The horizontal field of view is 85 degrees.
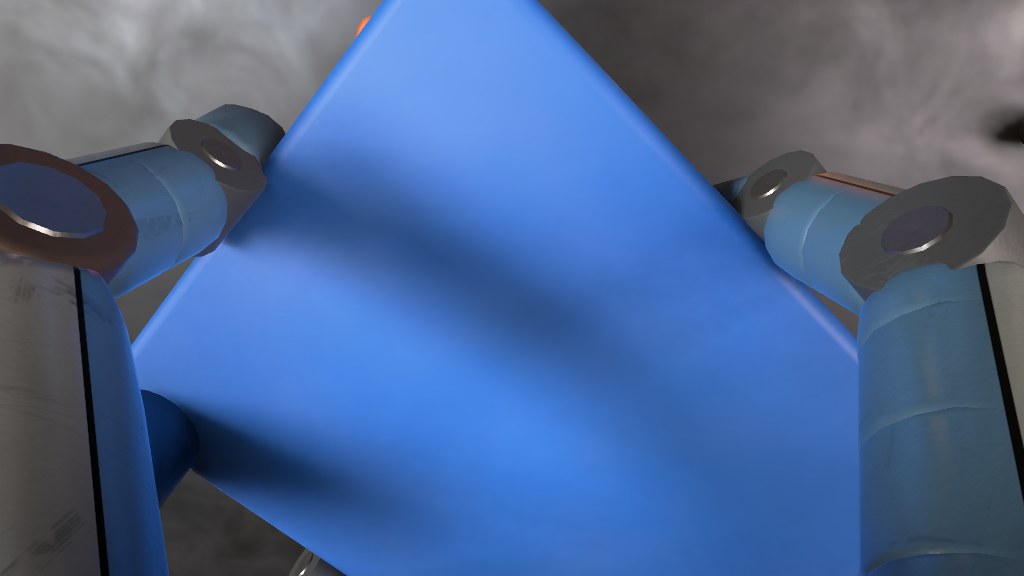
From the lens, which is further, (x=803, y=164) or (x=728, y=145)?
(x=728, y=145)

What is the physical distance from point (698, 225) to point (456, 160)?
0.05m

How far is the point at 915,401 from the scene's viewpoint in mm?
61

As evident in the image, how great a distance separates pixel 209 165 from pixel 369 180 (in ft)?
0.10

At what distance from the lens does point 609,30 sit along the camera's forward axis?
0.29 m

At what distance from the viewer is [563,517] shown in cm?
14.8

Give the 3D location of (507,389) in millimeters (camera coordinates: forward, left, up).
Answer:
(134, 1, -24)

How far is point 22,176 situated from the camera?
0.07m

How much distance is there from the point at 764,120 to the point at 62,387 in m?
0.33

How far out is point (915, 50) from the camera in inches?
11.48

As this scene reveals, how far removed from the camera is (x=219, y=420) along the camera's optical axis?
14.5 cm

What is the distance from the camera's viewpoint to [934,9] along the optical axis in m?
0.28

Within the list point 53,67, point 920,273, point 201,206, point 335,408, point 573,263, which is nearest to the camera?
point 920,273

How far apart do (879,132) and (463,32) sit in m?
0.30

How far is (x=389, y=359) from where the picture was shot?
13.3 cm

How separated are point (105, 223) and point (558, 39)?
0.08 meters

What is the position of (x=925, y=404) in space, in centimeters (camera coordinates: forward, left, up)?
(6.0, -4.4, -1.3)

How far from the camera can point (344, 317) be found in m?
0.13

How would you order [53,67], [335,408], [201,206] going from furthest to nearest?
[53,67] → [335,408] → [201,206]

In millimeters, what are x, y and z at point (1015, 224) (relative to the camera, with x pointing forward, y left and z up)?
(70, -62, 8)

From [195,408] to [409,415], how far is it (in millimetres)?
56

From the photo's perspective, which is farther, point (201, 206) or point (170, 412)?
point (170, 412)

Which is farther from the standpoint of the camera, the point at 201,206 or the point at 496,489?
the point at 496,489
